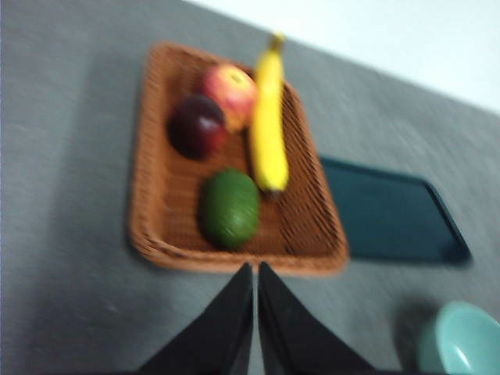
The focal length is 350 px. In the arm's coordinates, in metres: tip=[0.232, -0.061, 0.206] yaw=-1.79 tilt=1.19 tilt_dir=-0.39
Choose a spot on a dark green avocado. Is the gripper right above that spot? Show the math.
Dark green avocado: pixel (228, 208)
Spot straight below the gripper: below the picture
Offset right in the picture: about 0.025 m
Offset up in the picture: about 0.144 m
Picture right, in the arm's axes = (cos(yaw), sin(yaw)) = (cos(-1.79), sin(-1.79)) = (-0.217, -0.976)
Picture up, in the arm's axes = (-sin(yaw), cos(yaw)) = (0.976, -0.217)
Move = offset right * picture right + offset up * picture up = 0.025 * (-0.217, -0.976) + 0.144 * (0.976, -0.217) = (0.135, -0.056) m
Target = tip + move = (0.232, -0.061) + (0.135, -0.056) = (0.367, -0.117) m
Length of the move = sqrt(0.135^2 + (-0.056)^2) = 0.146 m
Lined up (within 0.02 m)? 0.146 >= 0.02, so no
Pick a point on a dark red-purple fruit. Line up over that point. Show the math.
Dark red-purple fruit: pixel (196, 126)
Spot straight below the gripper: below the picture
Offset right in the picture: about -0.018 m
Offset up in the picture: about 0.231 m
Picture right, in the arm's axes = (cos(yaw), sin(yaw)) = (cos(-1.79), sin(-1.79)) = (-0.217, -0.976)
Picture up, in the arm's axes = (-sin(yaw), cos(yaw)) = (0.976, -0.217)
Move = offset right * picture right + offset up * picture up = -0.018 * (-0.217, -0.976) + 0.231 * (0.976, -0.217) = (0.229, -0.033) m
Target = tip + move = (0.232, -0.061) + (0.229, -0.033) = (0.461, -0.094) m
Length of the move = sqrt(0.229^2 + (-0.033)^2) = 0.231 m
Lined up already (within 0.02 m)? 0.231 >= 0.02, so no
